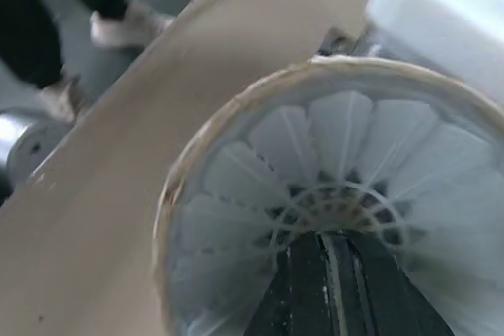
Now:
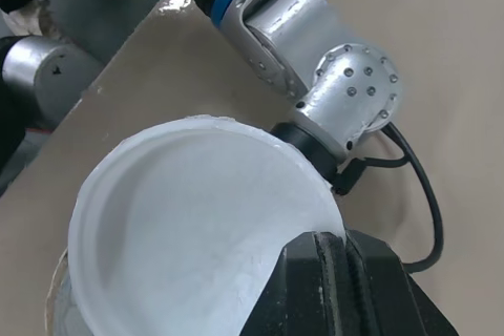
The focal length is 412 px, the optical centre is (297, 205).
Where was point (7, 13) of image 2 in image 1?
[42, 89]
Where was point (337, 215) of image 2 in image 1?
moved
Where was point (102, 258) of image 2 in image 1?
moved
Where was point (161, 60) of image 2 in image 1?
[126, 131]
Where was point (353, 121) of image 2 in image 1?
hidden
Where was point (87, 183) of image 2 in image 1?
moved
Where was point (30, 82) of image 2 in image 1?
[4, 160]
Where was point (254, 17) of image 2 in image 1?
moved
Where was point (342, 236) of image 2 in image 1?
on the gripper
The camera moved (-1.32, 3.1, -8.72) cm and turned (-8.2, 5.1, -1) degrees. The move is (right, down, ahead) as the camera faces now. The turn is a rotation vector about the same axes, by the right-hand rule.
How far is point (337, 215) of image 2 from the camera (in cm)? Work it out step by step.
Match in image 1: it moved, so can't triangulate
Depth by eye: about 10.4 cm
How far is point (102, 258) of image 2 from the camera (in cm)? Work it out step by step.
Match in image 1: it moved, so can't triangulate
Depth by eye: about 10.8 cm
